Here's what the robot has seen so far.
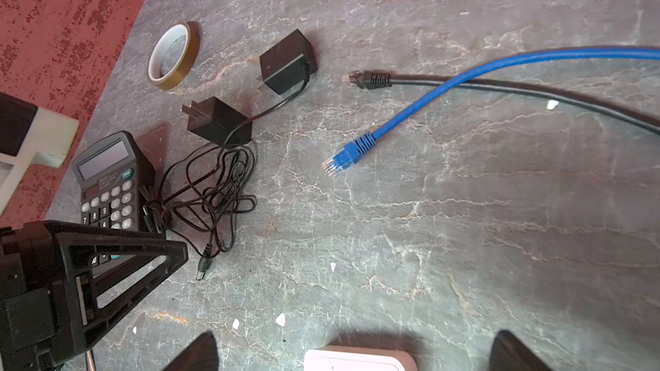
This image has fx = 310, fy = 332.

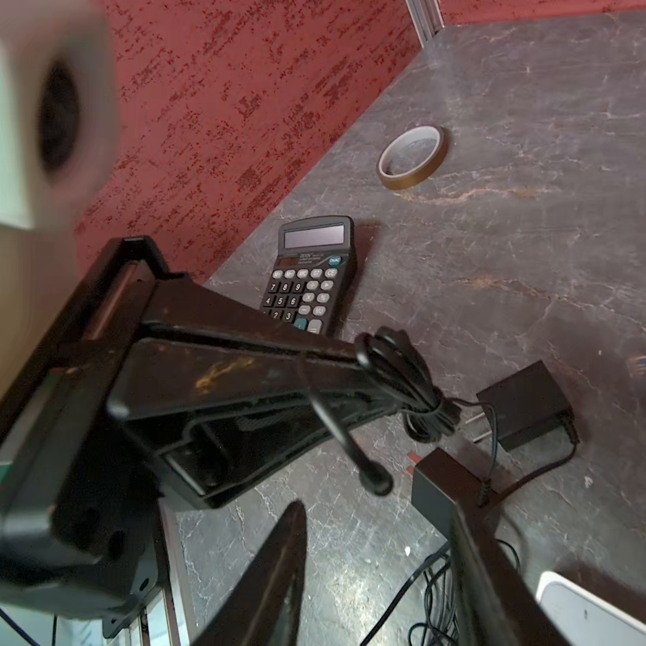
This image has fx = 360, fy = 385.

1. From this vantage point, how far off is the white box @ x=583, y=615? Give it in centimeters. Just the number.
17.5
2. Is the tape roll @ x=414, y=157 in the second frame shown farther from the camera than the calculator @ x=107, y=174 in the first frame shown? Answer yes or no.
yes
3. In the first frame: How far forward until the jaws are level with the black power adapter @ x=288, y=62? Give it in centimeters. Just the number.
24.1
